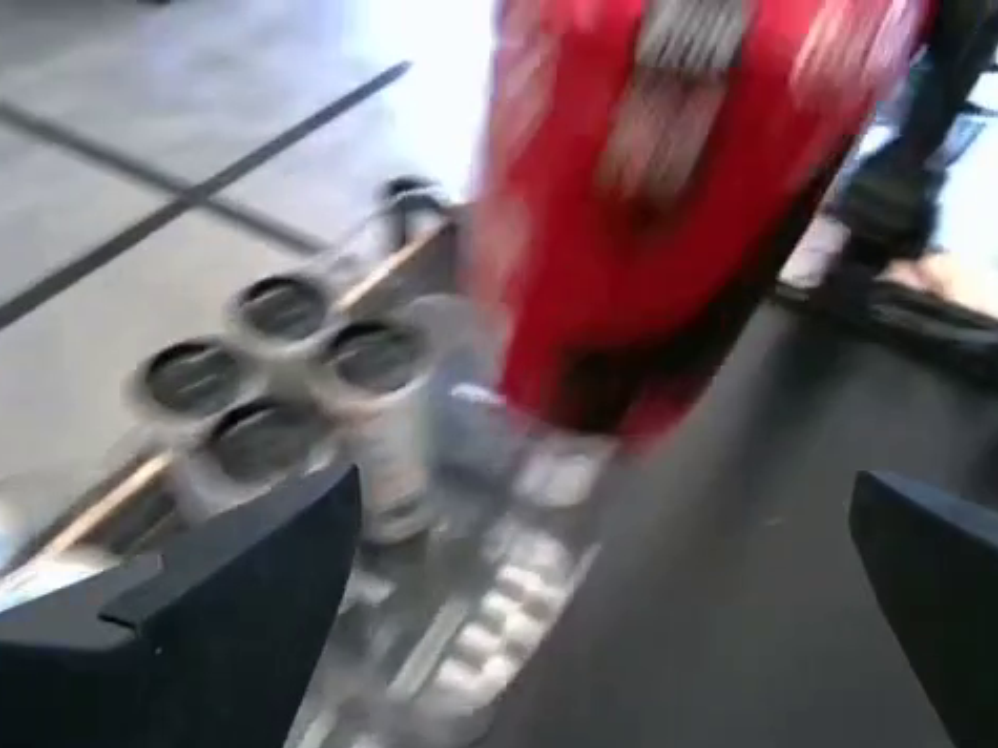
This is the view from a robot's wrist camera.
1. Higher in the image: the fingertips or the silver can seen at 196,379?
the silver can seen at 196,379
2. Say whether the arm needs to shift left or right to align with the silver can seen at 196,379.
left
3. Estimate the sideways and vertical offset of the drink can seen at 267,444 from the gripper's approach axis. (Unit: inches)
5.7 inches to the left; 3.2 inches down
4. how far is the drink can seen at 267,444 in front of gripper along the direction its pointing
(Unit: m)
about 0.202 meters
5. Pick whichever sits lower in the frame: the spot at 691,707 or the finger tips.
the spot at 691,707
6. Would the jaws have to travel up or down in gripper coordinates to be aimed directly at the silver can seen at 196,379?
down
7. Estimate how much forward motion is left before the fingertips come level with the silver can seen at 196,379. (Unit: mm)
about 231 millimeters
